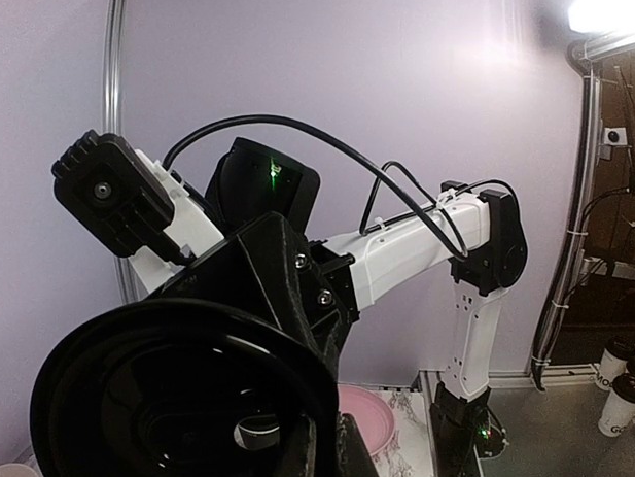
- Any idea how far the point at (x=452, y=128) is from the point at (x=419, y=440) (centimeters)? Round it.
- 58 cm.
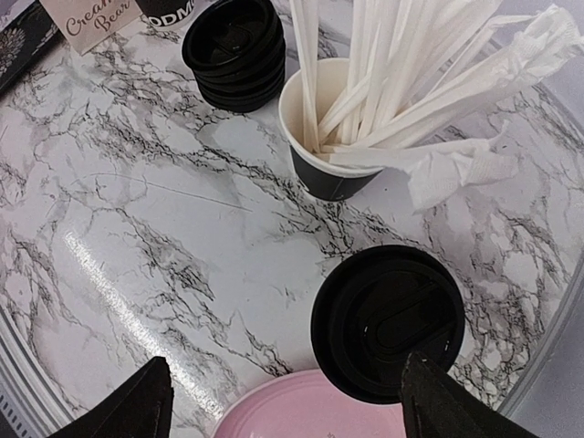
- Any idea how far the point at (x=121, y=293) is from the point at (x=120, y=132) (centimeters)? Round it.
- 17 cm.
